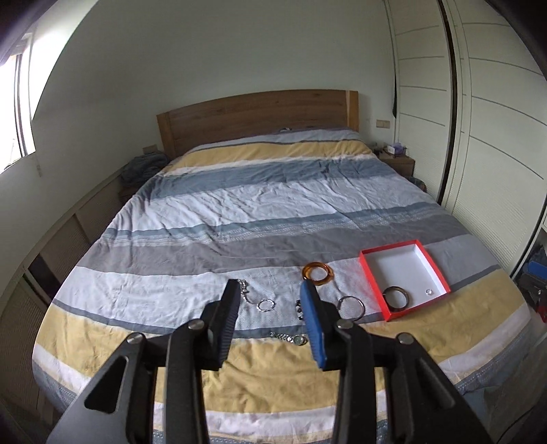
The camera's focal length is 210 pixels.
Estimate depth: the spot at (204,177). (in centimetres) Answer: 123.2 cm
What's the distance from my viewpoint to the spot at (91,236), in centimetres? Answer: 121.3 cm
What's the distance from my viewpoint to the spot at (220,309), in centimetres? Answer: 9.6 cm
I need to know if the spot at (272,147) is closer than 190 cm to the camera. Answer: Yes
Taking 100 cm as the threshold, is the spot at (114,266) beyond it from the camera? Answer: No
